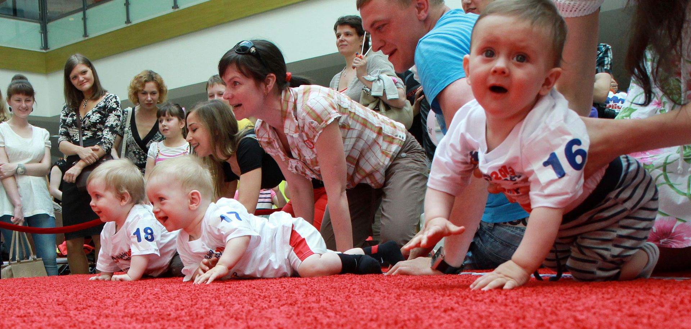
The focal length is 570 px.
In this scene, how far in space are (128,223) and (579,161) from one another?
2237 millimetres

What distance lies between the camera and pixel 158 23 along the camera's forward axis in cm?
816

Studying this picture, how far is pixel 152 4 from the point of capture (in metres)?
8.27

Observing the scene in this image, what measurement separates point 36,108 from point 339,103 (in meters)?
8.59

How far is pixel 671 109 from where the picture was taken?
4.72 feet

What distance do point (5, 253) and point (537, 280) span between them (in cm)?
552

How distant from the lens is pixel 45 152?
457 cm

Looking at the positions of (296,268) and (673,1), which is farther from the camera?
(296,268)

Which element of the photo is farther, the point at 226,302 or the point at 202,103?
the point at 202,103

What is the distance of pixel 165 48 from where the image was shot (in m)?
8.20

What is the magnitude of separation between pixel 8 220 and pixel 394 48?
362 cm

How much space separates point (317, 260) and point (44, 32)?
931 cm

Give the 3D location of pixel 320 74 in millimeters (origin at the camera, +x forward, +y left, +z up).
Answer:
(8312, 372, 1315)

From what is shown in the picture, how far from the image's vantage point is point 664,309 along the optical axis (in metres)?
0.87

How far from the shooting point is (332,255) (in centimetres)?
224

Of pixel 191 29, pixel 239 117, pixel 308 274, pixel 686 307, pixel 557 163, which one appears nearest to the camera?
pixel 686 307

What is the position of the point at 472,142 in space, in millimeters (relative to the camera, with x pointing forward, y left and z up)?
(1332, -298, 53)

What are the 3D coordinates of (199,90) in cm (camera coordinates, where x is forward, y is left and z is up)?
(839, 216, 109)

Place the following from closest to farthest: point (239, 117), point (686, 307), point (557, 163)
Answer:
point (686, 307), point (557, 163), point (239, 117)

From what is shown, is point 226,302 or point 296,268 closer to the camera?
point 226,302

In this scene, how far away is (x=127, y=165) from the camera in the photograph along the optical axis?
2.91m

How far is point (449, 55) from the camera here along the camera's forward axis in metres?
1.78

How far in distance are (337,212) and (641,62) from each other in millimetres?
1479
